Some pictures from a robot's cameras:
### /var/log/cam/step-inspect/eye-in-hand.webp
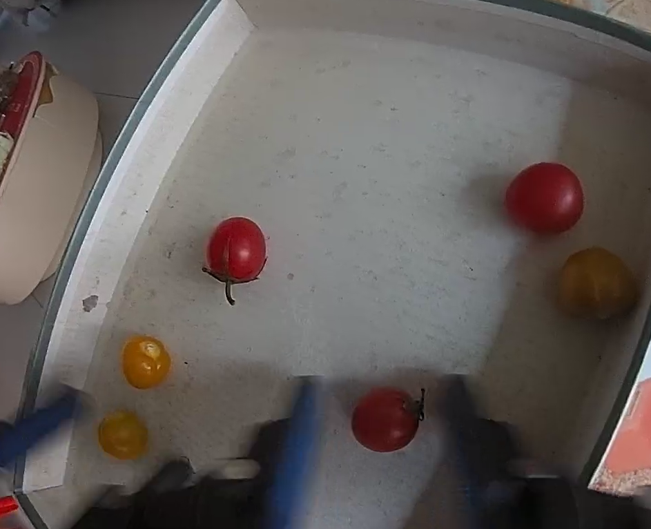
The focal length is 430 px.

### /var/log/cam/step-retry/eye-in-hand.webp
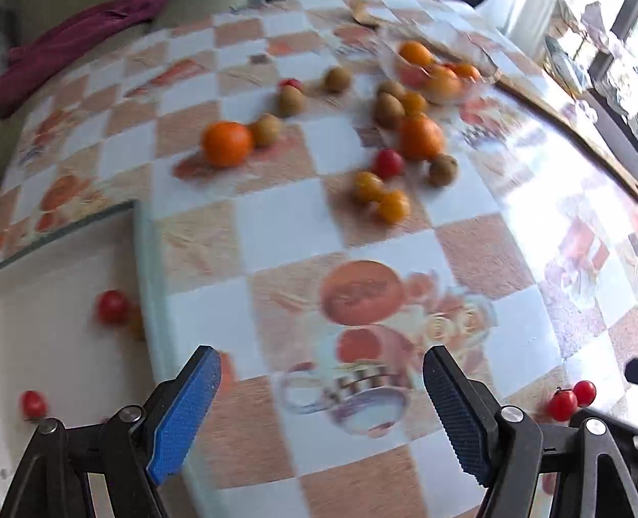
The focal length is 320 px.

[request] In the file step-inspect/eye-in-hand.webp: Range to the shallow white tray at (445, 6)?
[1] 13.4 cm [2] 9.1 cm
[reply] 1
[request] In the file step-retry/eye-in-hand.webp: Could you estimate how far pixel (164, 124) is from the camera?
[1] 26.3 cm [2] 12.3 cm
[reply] 1
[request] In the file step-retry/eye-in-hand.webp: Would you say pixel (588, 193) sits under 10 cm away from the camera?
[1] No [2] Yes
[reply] 1
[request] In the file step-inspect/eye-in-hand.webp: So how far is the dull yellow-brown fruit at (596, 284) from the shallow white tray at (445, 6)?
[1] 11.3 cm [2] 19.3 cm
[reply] 1
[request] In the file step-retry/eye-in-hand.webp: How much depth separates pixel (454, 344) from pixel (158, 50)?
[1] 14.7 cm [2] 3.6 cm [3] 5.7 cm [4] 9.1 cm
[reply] 1
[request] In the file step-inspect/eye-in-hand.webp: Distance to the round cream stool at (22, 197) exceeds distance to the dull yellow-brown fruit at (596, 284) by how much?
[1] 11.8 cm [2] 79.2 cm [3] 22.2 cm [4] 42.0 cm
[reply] 2
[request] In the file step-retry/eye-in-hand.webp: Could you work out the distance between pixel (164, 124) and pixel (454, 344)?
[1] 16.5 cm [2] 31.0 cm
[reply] 2
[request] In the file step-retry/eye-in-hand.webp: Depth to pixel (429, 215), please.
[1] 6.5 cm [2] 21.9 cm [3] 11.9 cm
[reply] 2
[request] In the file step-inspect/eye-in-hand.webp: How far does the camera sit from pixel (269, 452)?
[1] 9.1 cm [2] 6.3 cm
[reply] 1
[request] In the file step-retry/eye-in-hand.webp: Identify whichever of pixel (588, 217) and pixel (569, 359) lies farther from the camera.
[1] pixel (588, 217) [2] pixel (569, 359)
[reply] 1
